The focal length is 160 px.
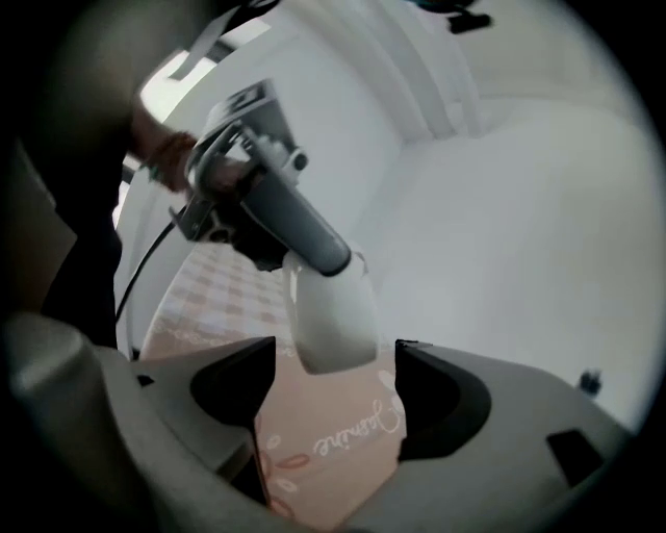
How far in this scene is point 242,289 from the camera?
1.103 ft

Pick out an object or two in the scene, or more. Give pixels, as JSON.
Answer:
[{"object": "cup", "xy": [332, 318]}]

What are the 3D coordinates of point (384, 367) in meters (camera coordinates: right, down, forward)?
(0.130, 0.271, 0.347)

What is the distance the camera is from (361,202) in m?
0.885

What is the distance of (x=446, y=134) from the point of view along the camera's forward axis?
63.7 centimetres

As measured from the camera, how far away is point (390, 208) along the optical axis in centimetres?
76.4

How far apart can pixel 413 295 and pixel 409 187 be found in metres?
0.552

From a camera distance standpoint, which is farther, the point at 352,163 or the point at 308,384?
the point at 352,163

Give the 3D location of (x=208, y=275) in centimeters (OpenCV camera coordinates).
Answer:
(-28.7, 2.9, 30.2)

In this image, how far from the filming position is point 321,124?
0.621 metres

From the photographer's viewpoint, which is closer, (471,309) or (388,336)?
(471,309)

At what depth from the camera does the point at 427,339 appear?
1.431 ft

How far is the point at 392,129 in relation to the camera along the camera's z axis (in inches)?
31.53

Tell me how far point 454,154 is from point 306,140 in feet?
2.434

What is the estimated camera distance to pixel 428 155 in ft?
2.304

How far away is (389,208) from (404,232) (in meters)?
0.188

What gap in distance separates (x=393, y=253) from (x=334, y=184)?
0.465 meters

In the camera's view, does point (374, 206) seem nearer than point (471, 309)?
No
